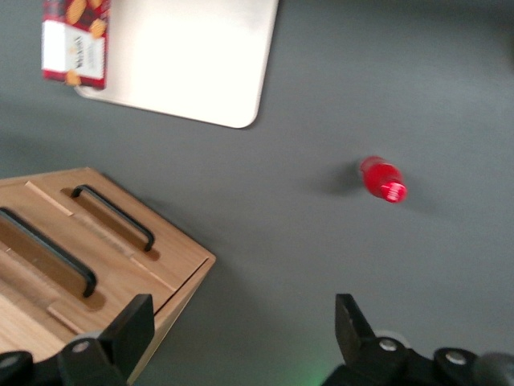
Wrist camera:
**Question:** In this image, how far are the gripper's fingertips from the black handle at (43, 240)?
A) 352 mm
B) 211 mm
**Answer:** A

**Question:** In the gripper's camera frame: up or down to point at the red bottle?
A) up
B) down
**Answer:** A

**Question:** In this picture, the red bottle is left of the gripper or right?
A) left
B) right
**Answer:** B

**Question:** How far ahead, along the approach direction, is the red bottle from the gripper fingers?
A) 257 mm
B) 135 mm
C) 37 mm
D) 71 mm
**Answer:** A

